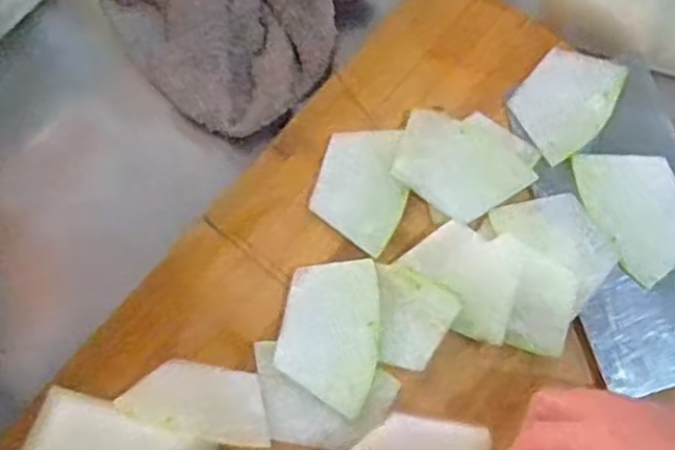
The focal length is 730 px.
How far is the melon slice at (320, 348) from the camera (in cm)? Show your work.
Edge pixels: (366, 258), (333, 410)
Physical span: about 8.3 cm
Span in the image = sqrt((366 - 333)^2 + (410 - 258)^2) = 156 px
Distance = focal length * physical span / span in the image = 730 * 8.3 / 156 = 38.8 cm
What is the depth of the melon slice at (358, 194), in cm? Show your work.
Edge pixels: (374, 130), (374, 258)
Physical span: about 7.2 cm
Span in the image = 258 - 130 = 128 px
Distance = focal length * physical span / span in the image = 730 * 7.2 / 128 = 41.1 cm
